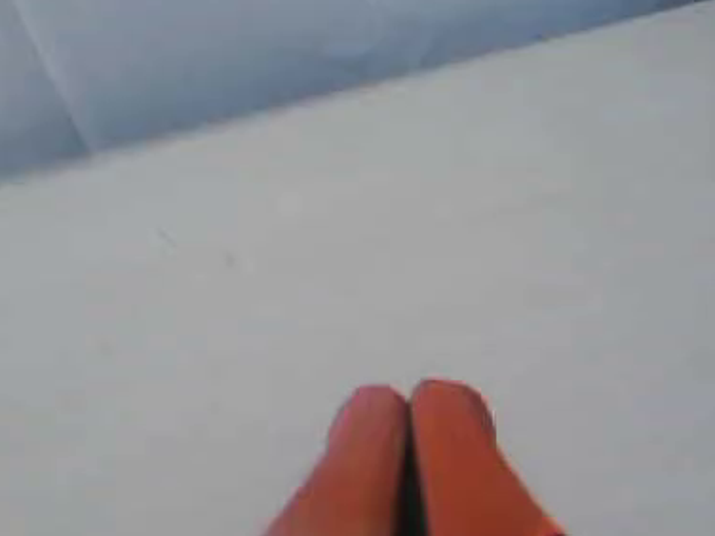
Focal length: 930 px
distance from the surface at <681, 76> to the surface at <392, 268> is roughly 23.4 centimetres
From where the picture was taken, the surface at <6, 172> is about 72.5 centimetres away.
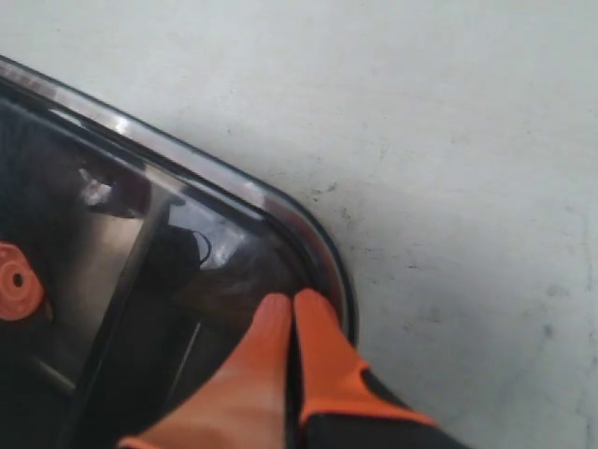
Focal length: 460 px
distance from the surface at <311, 433> to the surface at <569, 188> is roughly 15.4 centimetres
From where the picture was taken, the surface at <540, 38> is about 18.3 centimetres away.
